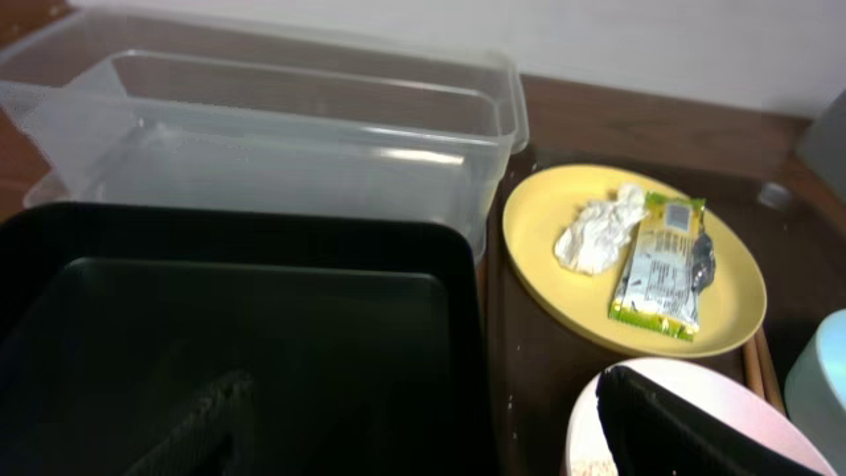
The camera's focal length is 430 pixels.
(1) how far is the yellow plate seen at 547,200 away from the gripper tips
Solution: 28.8 centimetres
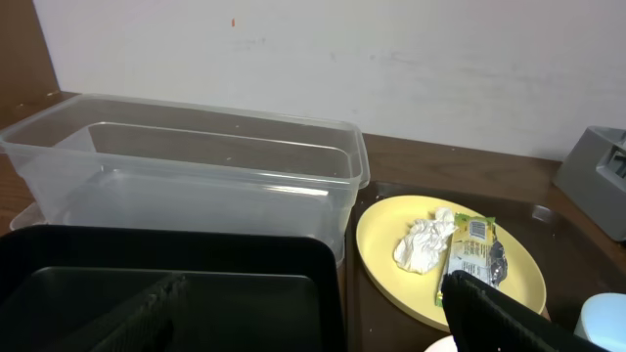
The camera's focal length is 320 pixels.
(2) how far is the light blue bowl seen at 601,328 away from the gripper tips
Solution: 26.8 centimetres
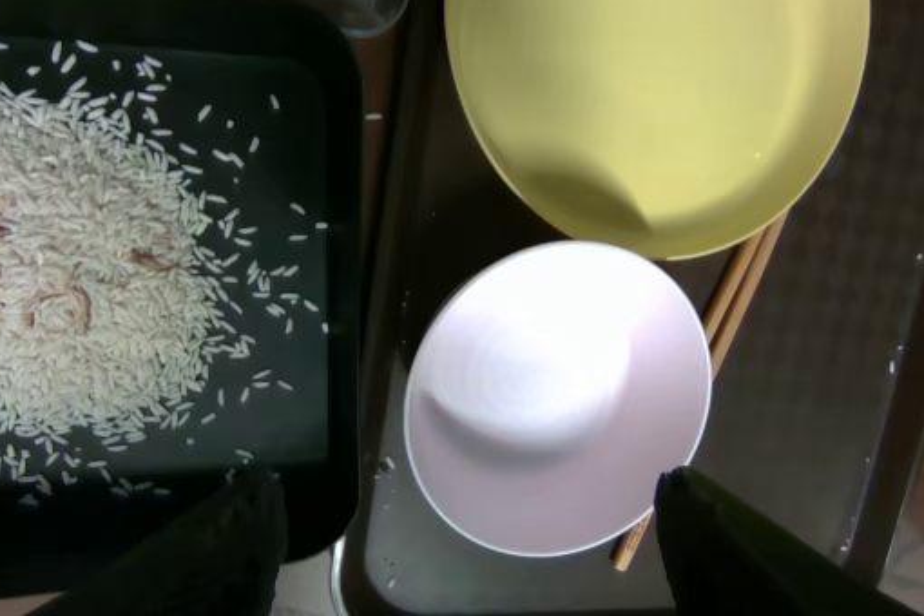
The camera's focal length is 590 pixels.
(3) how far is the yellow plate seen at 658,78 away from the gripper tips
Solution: 21.5 centimetres
